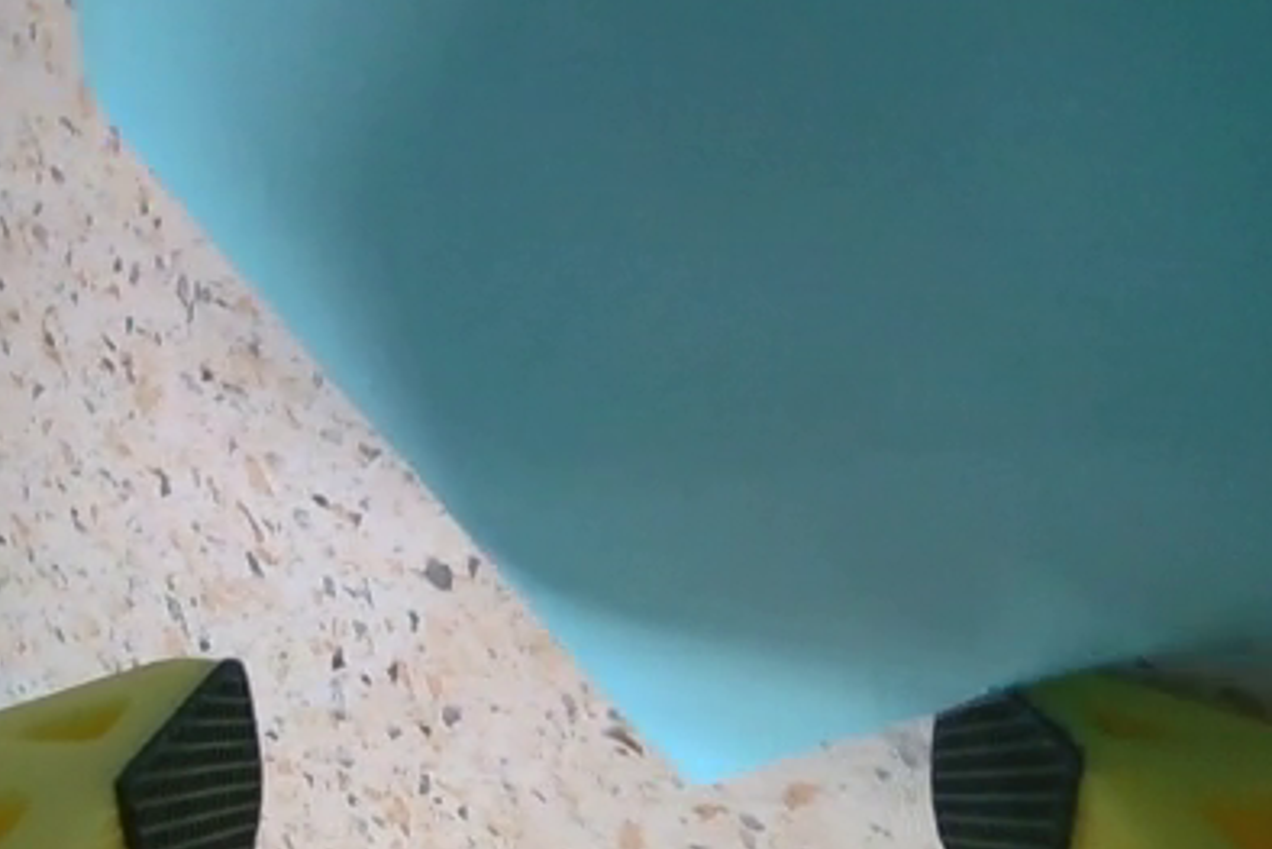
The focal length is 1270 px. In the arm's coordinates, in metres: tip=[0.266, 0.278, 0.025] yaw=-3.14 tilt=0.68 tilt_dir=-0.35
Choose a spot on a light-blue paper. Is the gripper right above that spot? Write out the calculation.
Light-blue paper: pixel (873, 17)
Spot straight below the gripper: (721, 625)
Gap right in the image ≈ 0.012 m
Gap up in the image ≈ 0.050 m
Image right, in the arm's axes = (cos(yaw), sin(yaw)) = (cos(-3.14), sin(-3.14)) = (-1.000, -0.002)
Image up, in the arm's axes = (-sin(yaw), cos(yaw)) = (0.002, -1.000)
Move = gap right × image right + gap up × image up = 0.012 × (-1.000, -0.002) + 0.050 × (0.002, -1.000) = (-0.012, -0.050) m
Target = tip + move = (0.266, 0.278) + (-0.012, -0.050) = (0.254, 0.228) m
Distance to move = √((-0.012)² + (-0.050)²) = 0.051 m
Lined up (within 0.02 m)? 0.051 ≥ 0.02, so no
